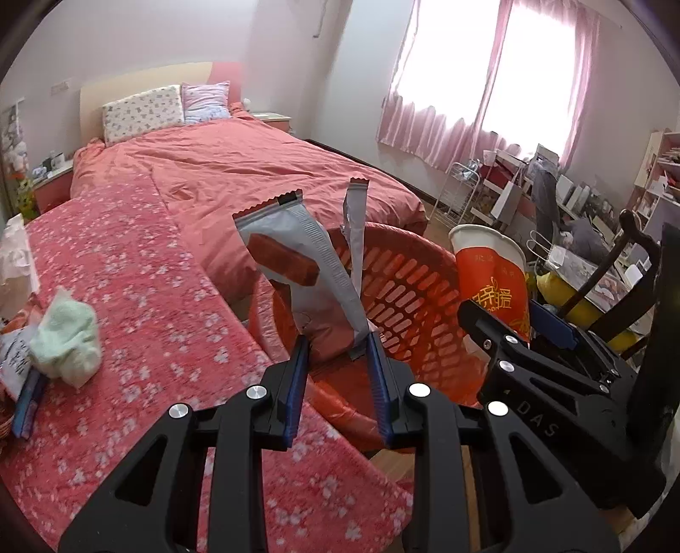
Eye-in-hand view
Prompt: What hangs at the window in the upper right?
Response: Pink curtains hang there.

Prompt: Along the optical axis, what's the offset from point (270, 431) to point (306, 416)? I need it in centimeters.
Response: 8.7 centimeters more distance.

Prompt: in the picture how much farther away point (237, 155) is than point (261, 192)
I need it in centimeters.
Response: My estimate is 30.1 centimeters.

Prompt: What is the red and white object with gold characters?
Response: It is a paper cup.

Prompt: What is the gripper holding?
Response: It is holding a silvery-white wrapper with a reddish patch.

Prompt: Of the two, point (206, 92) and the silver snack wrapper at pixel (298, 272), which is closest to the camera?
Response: Should be the silver snack wrapper at pixel (298, 272).

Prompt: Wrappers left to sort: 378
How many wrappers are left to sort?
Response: There are 378 wrappers left to sort.

